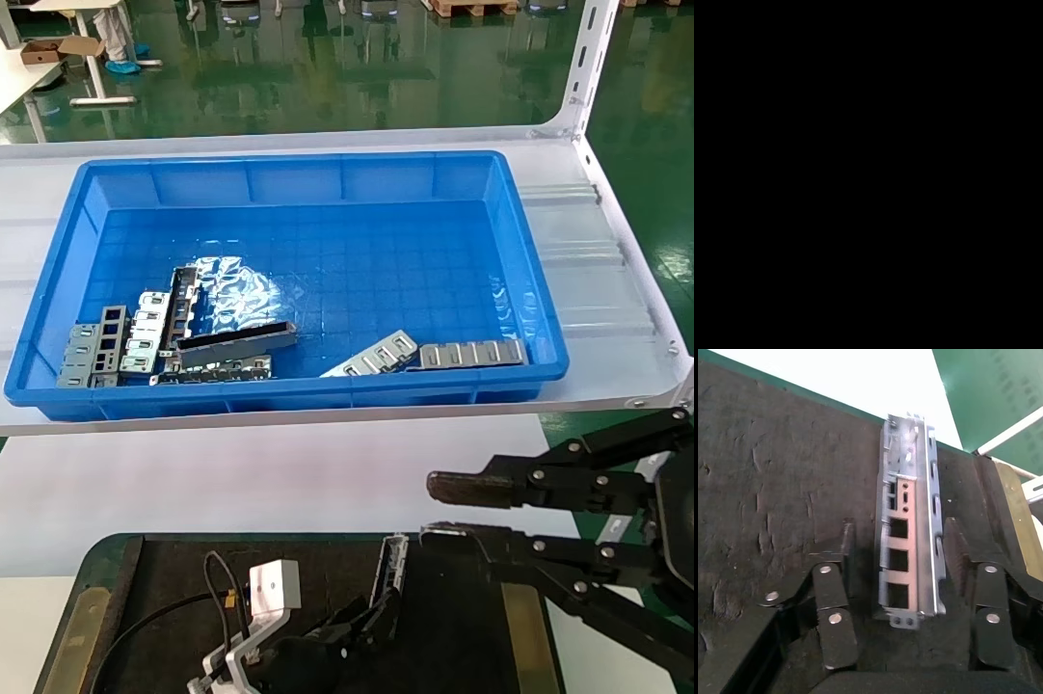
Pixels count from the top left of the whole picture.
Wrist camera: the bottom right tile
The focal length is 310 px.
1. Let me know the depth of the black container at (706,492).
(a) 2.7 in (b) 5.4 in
b
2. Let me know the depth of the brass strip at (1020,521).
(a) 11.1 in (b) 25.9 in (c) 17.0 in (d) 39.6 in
a
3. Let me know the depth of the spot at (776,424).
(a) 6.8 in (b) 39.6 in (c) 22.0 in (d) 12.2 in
a
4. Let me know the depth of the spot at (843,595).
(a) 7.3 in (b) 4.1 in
b
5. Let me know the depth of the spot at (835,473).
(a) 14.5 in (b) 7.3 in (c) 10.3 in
b
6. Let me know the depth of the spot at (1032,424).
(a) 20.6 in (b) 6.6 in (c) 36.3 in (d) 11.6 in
c
